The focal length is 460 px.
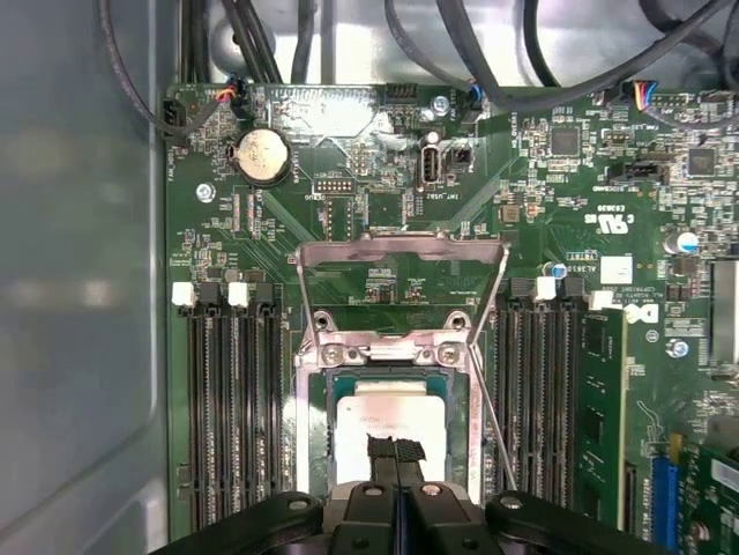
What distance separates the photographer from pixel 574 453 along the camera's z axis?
0.617ft

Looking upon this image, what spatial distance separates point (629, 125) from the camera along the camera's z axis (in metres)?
0.189

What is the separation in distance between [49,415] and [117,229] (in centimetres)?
6.3

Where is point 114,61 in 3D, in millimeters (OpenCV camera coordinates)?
(-81, -71, 144)

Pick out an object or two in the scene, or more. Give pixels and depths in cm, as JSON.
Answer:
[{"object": "motherboard socket", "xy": [318, 464], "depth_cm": 18.8}, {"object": "cpu", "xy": [386, 417], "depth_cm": 18.1}]

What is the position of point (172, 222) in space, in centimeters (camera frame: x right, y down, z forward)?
(-7.9, -2.5, 18.5)

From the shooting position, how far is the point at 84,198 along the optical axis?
0.134 m

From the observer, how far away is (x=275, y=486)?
7.38 inches

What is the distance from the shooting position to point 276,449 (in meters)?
0.188

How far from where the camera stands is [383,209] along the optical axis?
0.187m

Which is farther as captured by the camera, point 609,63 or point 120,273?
point 609,63

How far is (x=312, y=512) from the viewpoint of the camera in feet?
0.328

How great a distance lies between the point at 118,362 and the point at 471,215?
0.468 ft

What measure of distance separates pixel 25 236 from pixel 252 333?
8.8 cm

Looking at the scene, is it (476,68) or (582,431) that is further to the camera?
(582,431)

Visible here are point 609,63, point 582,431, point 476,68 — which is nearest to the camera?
point 476,68

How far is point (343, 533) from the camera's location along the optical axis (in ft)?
0.287

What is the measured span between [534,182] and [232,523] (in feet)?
0.537
